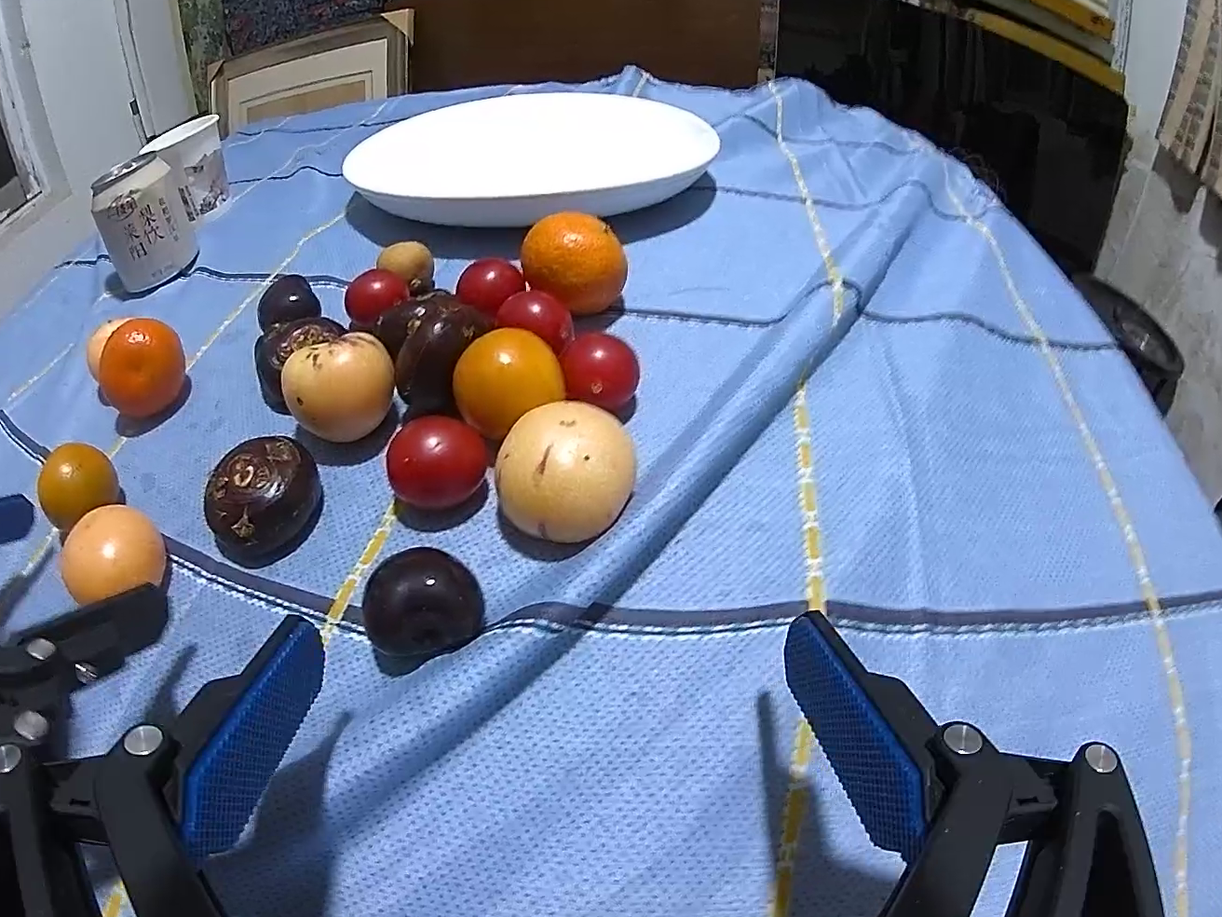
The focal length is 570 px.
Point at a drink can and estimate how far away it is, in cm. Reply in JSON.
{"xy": [143, 221], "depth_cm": 28.2}
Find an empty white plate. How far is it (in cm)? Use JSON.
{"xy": [529, 152], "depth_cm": 39.9}
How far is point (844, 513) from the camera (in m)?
0.170
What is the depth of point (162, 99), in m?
1.078
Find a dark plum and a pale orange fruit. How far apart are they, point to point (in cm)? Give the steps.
Dark plum: pixel (421, 599), depth ≈ 13.6 cm
Pale orange fruit: pixel (113, 553), depth ≈ 14.3 cm
Gap across the image ≈ 11.0 cm
Depth gap = 14.3 − 13.6 = 0.7 cm
Distance = √(gap across the image² + depth gap²) = √(11.0² + 0.7²) = 11.0 cm
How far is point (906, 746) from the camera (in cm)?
6.3
